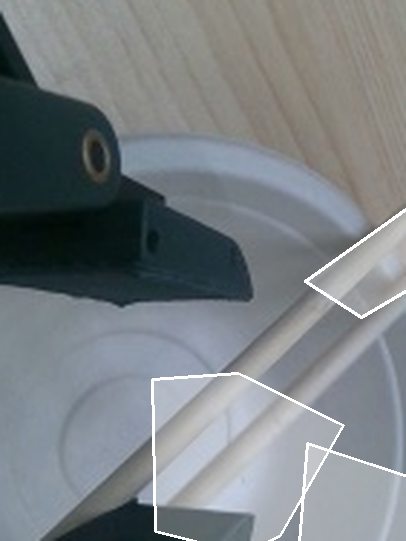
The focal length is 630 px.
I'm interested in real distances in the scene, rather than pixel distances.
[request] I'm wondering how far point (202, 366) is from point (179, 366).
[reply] 0.006 m
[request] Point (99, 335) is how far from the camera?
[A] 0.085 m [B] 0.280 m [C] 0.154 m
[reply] C
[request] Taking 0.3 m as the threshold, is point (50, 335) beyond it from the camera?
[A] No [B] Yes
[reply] A
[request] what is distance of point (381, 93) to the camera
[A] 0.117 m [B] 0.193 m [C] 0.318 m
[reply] B
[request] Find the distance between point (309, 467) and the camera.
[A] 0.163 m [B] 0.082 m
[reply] A
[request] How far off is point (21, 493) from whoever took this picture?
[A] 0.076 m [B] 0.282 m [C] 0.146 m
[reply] C
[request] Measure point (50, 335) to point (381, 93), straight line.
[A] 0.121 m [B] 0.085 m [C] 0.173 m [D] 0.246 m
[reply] A
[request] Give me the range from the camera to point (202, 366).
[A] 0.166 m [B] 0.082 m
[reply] A
